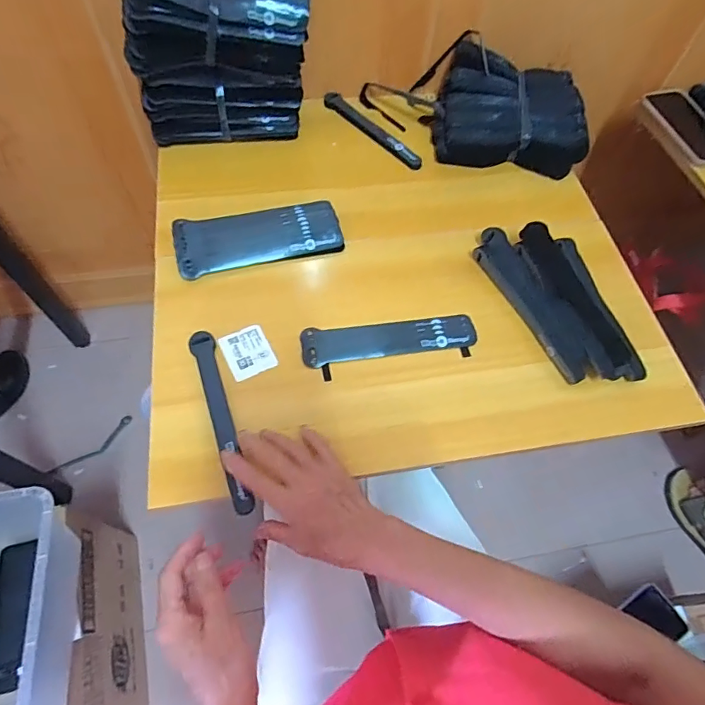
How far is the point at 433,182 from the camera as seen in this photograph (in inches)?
27.06

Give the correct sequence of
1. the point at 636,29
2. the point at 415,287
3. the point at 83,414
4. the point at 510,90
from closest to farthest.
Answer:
the point at 415,287 → the point at 510,90 → the point at 636,29 → the point at 83,414

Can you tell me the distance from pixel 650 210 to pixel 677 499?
591mm

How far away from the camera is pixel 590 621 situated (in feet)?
1.06

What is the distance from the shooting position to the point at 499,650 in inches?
13.49

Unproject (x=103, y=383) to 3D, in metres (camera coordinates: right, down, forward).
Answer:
(-0.590, 0.073, 1.117)

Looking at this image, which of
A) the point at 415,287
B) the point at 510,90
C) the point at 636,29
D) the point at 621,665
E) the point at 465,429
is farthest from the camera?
the point at 636,29

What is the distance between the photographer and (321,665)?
470mm

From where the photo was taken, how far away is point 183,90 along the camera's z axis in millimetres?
610

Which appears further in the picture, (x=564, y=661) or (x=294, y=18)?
(x=294, y=18)

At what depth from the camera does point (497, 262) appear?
0.58 meters

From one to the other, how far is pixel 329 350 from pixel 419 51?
0.50 metres

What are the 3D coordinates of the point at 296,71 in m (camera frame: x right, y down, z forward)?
(-0.074, -0.370, 0.620)

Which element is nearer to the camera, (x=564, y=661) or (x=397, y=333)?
(x=564, y=661)

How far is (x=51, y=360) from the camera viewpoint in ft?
3.52

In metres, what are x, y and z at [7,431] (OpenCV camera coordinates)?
(-0.700, 0.161, 0.956)

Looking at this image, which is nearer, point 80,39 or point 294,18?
point 294,18

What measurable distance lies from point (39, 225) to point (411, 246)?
0.82 m

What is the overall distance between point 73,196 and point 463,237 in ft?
2.74

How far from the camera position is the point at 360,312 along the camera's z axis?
0.56m

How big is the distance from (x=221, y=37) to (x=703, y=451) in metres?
1.21

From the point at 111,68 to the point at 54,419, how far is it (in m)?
0.72

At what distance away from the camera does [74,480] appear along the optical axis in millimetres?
940
